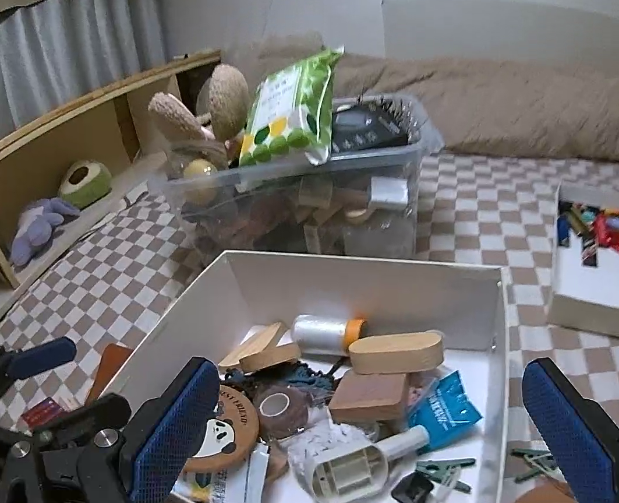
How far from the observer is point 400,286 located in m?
0.35

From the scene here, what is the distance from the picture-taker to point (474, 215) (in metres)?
0.57

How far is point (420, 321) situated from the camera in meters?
0.36

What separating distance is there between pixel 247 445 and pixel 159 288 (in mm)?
387

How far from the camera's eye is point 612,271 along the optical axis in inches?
15.05

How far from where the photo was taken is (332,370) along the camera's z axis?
1.249 feet

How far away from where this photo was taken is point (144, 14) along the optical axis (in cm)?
108.1

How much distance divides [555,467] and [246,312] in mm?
396

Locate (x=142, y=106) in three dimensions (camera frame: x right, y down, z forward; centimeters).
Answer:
(-58.7, -48.3, 106.1)

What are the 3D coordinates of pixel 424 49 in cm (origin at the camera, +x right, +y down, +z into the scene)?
(33.7, -64.5, 96.6)

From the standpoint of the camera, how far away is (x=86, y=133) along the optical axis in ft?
3.11

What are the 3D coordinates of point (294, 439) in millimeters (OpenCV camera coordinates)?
(-18, 158, 276)

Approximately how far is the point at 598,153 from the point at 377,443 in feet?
2.70

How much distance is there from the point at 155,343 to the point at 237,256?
142 millimetres

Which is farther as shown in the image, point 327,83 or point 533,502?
point 327,83

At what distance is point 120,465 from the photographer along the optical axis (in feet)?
0.21

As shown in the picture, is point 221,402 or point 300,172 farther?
point 300,172

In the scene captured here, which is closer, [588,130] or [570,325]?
[570,325]

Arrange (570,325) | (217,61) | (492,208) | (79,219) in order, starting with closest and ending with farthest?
(570,325), (492,208), (79,219), (217,61)

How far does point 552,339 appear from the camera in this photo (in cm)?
33.8

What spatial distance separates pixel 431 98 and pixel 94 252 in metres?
0.89

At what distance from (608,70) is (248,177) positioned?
3.335 feet

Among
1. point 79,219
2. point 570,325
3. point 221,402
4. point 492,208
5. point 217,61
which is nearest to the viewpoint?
point 221,402
